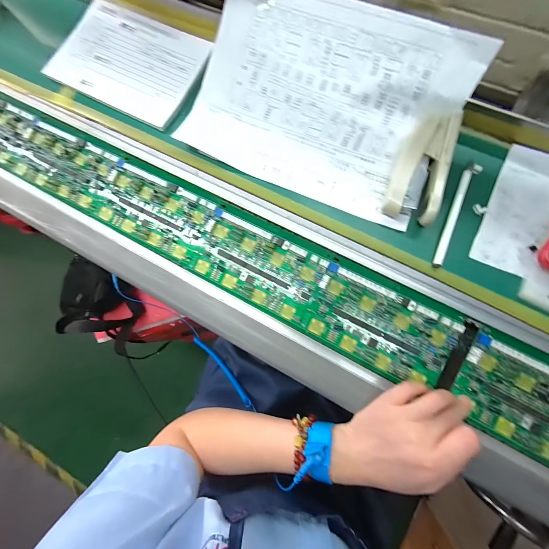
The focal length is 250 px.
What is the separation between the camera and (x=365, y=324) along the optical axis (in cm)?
28.3

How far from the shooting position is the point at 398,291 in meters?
0.28

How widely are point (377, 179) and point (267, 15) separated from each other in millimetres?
227

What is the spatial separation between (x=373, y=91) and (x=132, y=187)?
12.60 inches

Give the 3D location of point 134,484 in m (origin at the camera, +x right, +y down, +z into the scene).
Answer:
(-0.122, 0.183, 0.219)

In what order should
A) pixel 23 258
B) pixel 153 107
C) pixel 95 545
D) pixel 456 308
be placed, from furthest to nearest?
pixel 23 258
pixel 153 107
pixel 456 308
pixel 95 545

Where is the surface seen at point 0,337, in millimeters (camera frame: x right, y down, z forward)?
(-1696, 391, 1564)

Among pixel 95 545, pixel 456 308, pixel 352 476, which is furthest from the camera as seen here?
pixel 456 308

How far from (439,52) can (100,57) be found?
42.7 centimetres

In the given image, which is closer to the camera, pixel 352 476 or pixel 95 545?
pixel 95 545

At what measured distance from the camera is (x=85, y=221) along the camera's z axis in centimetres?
32.5

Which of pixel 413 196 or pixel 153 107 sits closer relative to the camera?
pixel 413 196

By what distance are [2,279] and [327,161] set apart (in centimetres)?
201.0

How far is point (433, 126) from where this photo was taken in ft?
0.85

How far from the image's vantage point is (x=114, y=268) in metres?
0.31

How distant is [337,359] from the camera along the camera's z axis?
279mm

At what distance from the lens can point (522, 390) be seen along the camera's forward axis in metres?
0.26

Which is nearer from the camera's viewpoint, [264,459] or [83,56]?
[264,459]

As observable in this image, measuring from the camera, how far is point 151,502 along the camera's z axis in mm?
208

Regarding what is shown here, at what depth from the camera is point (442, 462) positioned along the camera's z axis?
0.674 ft

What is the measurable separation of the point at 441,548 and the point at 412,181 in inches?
41.85

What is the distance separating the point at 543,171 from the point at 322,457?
0.37m

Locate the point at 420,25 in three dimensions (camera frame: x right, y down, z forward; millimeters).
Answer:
(148, -253, 257)
